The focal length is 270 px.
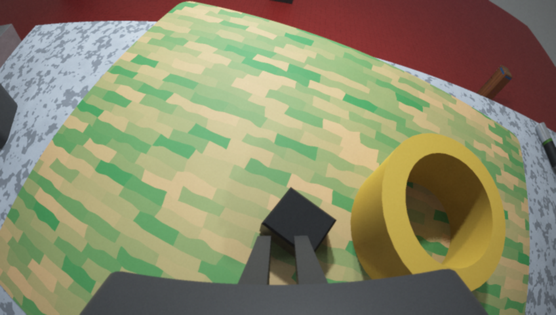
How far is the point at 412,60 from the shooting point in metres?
1.737

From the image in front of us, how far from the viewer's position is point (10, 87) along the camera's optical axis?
0.650 ft

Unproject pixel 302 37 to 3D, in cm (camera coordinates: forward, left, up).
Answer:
(26.7, -2.6, 12.7)

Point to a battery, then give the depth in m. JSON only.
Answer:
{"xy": [547, 143], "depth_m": 0.247}

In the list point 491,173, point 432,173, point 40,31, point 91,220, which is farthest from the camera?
point 40,31

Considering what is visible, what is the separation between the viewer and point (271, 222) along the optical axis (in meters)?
0.150

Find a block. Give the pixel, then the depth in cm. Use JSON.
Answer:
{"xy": [296, 222], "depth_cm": 15.2}

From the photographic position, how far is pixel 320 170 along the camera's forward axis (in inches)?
7.69

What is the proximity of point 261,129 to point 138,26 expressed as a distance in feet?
0.655

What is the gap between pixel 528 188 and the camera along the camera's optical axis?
218 mm

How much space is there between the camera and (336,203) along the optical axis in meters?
0.185

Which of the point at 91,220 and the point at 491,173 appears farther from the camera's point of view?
the point at 491,173

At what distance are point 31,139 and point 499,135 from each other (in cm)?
49.6

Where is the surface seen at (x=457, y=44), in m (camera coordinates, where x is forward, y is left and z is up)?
(2.021, -1.699, 1.065)

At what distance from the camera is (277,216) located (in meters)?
0.152

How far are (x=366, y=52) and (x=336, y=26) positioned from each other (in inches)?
12.31

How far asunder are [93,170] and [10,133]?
0.130 m

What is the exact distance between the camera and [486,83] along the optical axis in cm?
156.4

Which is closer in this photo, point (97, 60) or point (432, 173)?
point (432, 173)
